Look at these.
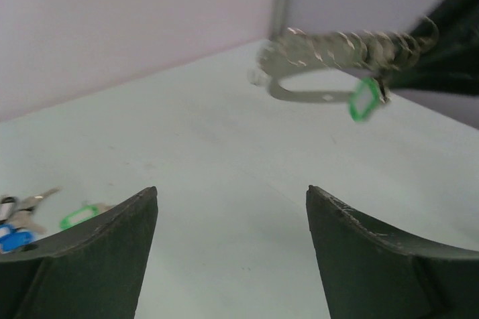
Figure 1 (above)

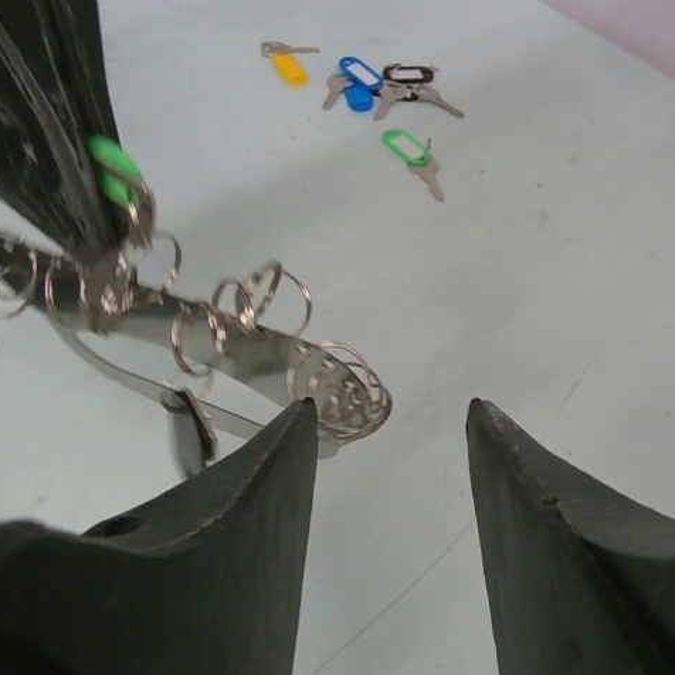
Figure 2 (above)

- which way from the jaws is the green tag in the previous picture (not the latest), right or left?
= right
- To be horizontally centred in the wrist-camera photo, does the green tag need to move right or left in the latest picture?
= right
